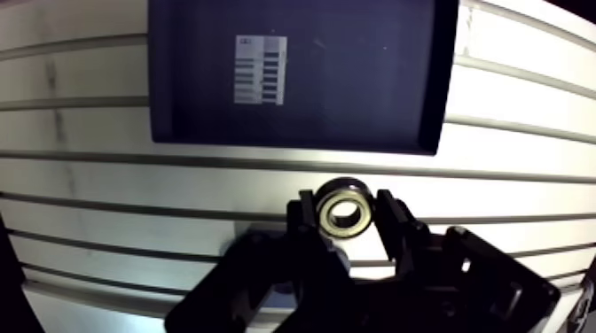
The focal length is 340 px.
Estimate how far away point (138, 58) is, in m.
0.235
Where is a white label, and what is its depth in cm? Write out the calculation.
Location: (262, 50)
Opposite edges: (235, 68), (284, 71)
Apparent size = √((284 - 235)² + (71 - 68)²) = 49 px
True size ≈ 3.5 cm
Distance from the camera = focal length · true size / apparent size = 340 · 3.5 / 49 = 24.3 cm
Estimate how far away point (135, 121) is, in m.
0.255
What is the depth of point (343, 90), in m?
0.243
